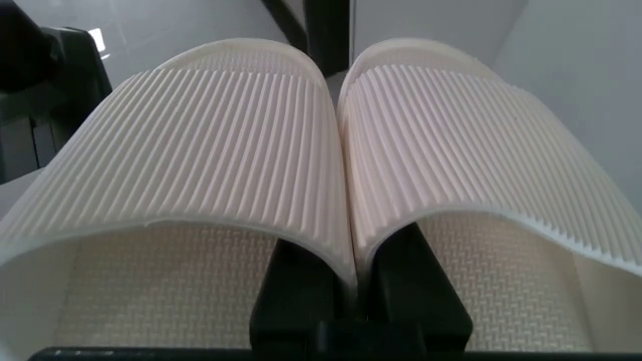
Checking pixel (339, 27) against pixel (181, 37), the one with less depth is pixel (339, 27).
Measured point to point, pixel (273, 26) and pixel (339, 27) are 332 millimeters apart.
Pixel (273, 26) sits 1056 millimeters from the camera.
